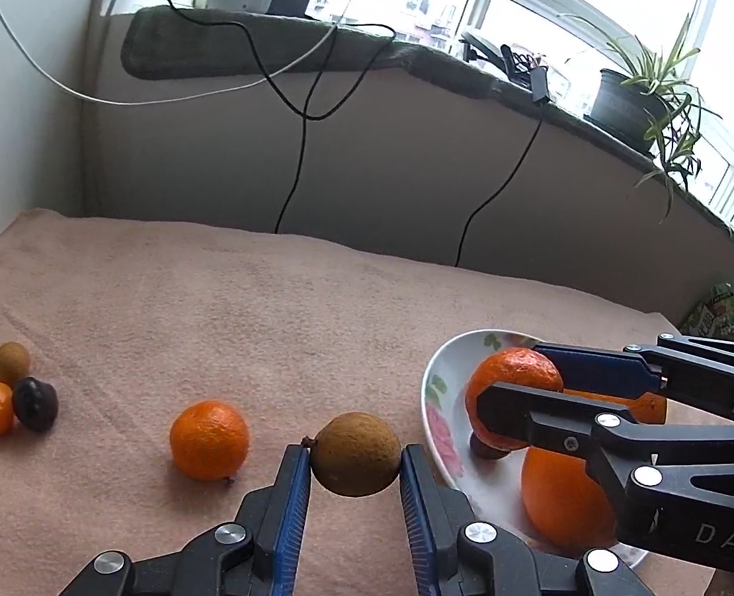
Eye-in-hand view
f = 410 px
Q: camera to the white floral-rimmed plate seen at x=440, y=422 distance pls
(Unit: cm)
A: 19.7 cm
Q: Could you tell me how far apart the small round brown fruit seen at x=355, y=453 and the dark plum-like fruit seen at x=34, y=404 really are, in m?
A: 0.163 m
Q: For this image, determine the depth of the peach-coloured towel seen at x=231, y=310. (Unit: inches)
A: 10.2 in
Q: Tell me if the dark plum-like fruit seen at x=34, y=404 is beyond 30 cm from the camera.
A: No
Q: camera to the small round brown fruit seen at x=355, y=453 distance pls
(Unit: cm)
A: 10.6 cm
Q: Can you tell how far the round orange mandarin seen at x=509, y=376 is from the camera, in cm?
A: 14.0 cm
